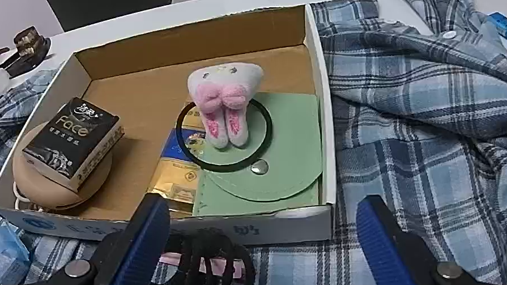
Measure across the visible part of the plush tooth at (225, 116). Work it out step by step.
True size: about 5.0 cm
Opposite edges: (225, 63), (225, 147)
Size in pixels = 147 - 63 = 84 px
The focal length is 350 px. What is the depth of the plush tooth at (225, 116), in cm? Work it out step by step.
Depth = focal length * true size / size in pixels = 350 * 5.0 / 84 = 20.8 cm
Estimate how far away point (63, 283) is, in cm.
6.5
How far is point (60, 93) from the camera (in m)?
0.295
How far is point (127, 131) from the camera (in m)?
0.274
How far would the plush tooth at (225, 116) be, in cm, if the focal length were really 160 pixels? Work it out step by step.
Depth = focal length * true size / size in pixels = 160 * 5.0 / 84 = 9.5 cm
